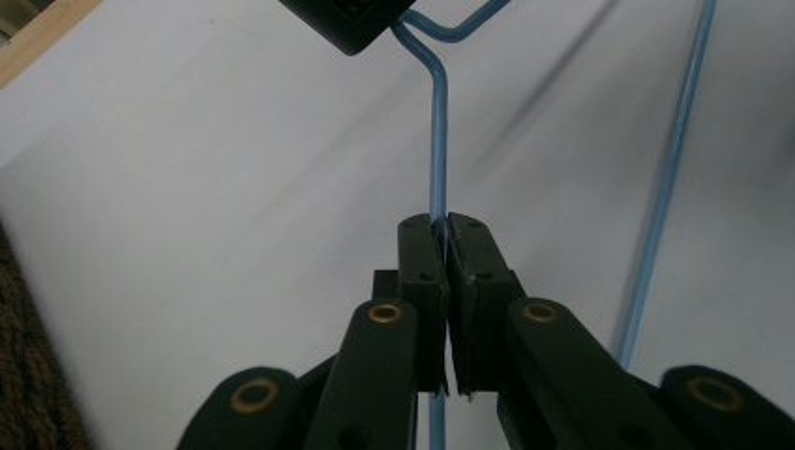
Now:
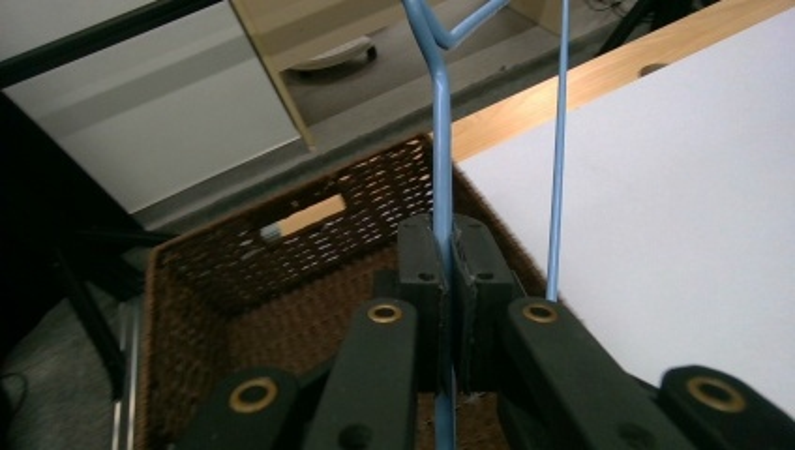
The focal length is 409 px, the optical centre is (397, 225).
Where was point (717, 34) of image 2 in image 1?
out of view
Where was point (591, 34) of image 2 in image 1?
out of view
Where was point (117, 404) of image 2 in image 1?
out of view
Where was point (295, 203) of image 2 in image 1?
out of view
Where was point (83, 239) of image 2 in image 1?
out of view
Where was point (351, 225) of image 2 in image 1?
out of view
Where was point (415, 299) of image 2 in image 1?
on the gripper
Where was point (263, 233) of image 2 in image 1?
out of view
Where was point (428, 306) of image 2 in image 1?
on the gripper
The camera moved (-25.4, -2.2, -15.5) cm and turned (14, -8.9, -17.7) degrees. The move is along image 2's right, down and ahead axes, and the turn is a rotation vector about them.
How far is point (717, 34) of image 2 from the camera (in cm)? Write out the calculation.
Same point in image 1: out of view, so can't triangulate
Depth ≈ 55.0 cm
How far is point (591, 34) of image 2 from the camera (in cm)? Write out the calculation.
Same point in image 1: out of view, so can't triangulate
Depth ≈ 159.2 cm
